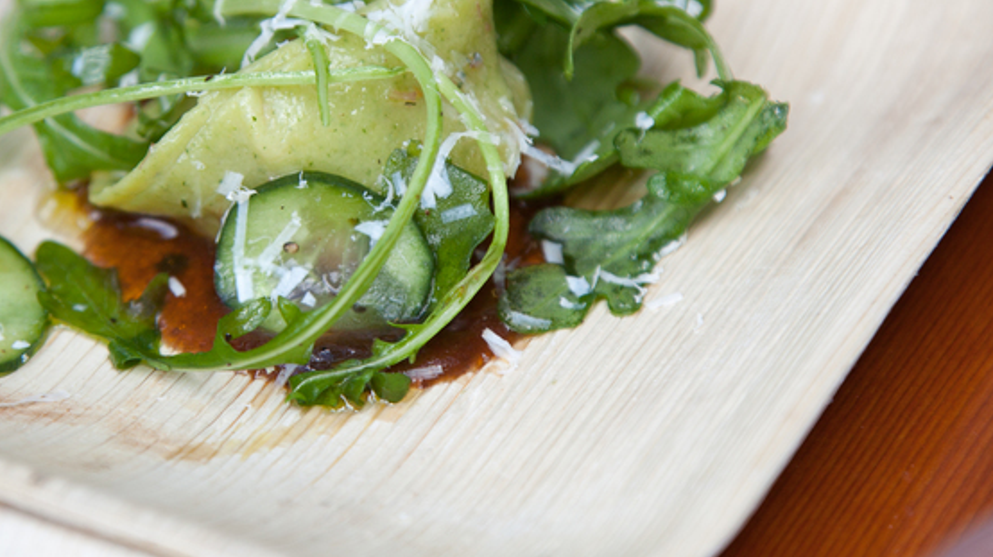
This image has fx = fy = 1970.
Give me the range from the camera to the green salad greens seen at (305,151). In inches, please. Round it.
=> 11 in.
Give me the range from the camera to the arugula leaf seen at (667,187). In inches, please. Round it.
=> 11 in.
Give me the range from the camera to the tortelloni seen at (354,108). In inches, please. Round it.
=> 11 in.
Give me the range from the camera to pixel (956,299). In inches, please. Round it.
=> 11 in.
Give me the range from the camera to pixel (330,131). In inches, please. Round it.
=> 11 in.
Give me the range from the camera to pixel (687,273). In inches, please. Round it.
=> 11 in.
